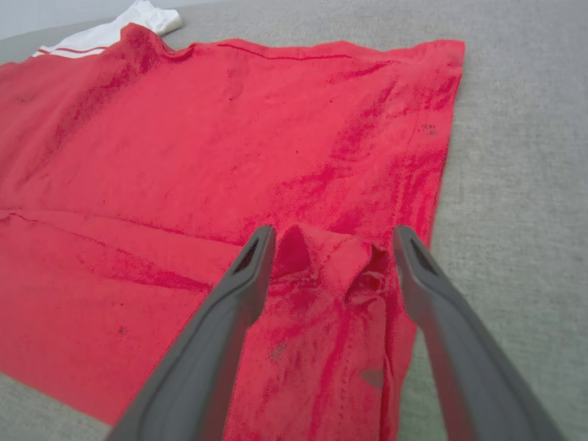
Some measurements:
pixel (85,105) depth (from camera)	232 mm
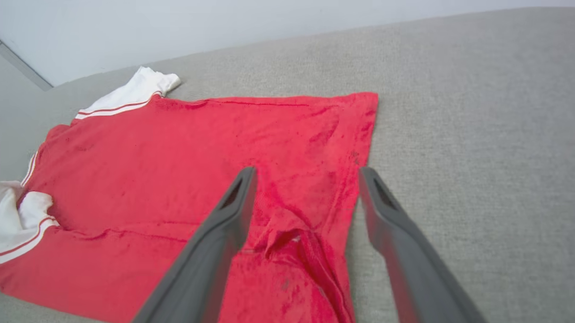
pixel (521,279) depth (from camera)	142 mm
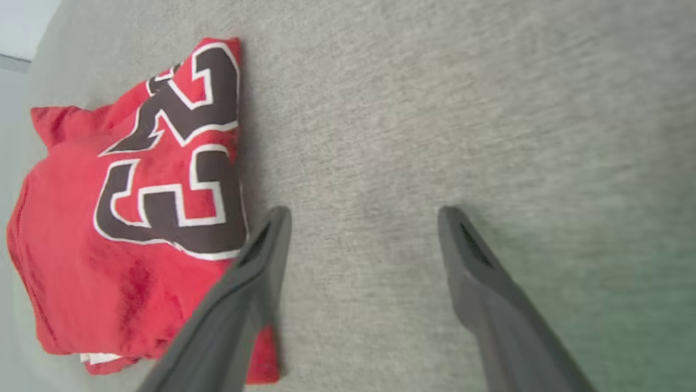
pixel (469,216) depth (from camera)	102 mm
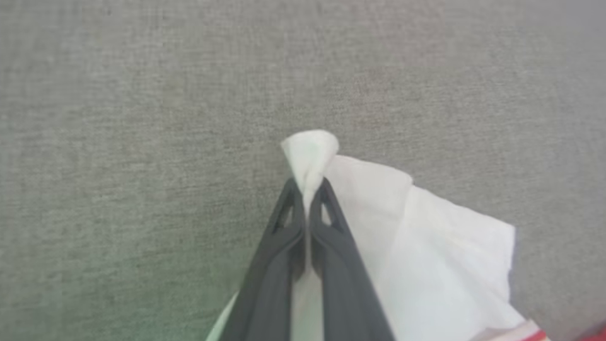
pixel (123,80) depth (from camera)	134 mm
